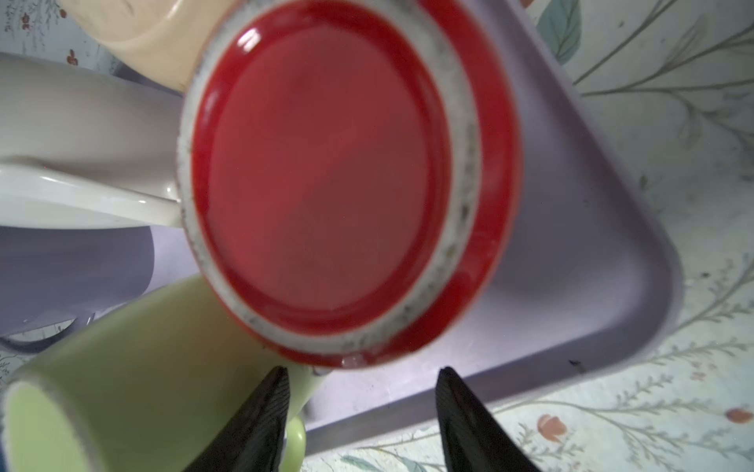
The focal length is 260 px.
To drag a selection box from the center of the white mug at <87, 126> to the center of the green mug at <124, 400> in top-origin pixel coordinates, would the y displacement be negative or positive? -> positive
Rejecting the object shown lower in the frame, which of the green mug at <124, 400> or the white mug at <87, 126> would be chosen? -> the white mug
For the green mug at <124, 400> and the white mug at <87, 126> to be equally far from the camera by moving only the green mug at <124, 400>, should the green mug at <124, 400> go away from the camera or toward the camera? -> away from the camera
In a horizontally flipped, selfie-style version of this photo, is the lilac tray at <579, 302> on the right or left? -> left
